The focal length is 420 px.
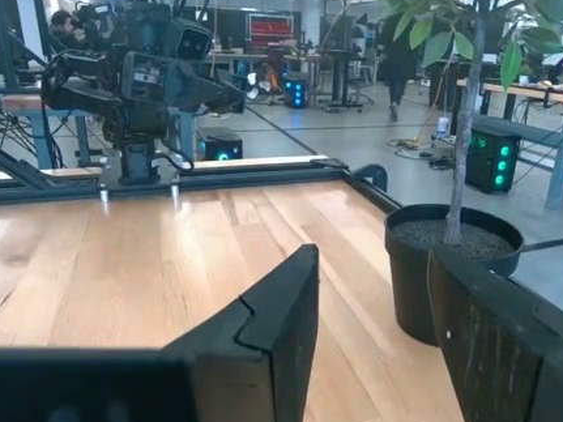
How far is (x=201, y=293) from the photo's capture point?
456 mm

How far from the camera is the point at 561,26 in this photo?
0.880 ft

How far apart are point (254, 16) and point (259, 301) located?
573.9 centimetres

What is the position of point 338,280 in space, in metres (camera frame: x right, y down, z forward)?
(0.067, 0.079, 0.477)

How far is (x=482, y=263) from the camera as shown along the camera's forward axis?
1.036ft

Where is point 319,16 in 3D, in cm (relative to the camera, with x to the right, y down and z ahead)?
(48.8, -244.0, 523.0)

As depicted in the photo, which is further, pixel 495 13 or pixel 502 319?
pixel 495 13

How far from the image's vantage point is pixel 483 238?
1.230 ft

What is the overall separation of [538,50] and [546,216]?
374.3 centimetres

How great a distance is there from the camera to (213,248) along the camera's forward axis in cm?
55.4

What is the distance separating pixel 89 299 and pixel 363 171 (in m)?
0.52

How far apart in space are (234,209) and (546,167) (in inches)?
179.44

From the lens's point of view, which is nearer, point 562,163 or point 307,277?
point 307,277

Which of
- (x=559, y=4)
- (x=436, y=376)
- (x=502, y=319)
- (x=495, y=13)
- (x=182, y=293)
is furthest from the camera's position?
(x=182, y=293)

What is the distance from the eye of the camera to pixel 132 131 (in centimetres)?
70.2

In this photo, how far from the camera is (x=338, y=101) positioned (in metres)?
5.62

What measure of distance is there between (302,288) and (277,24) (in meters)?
5.72

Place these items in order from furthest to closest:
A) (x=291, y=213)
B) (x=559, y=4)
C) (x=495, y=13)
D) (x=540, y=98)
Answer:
(x=540, y=98)
(x=291, y=213)
(x=495, y=13)
(x=559, y=4)

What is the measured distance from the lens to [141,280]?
484 millimetres

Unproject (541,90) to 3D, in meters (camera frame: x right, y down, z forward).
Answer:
(2.279, -1.054, 3.432)

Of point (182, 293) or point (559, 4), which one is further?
point (182, 293)

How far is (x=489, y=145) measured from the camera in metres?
3.99

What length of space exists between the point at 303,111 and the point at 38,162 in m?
4.00
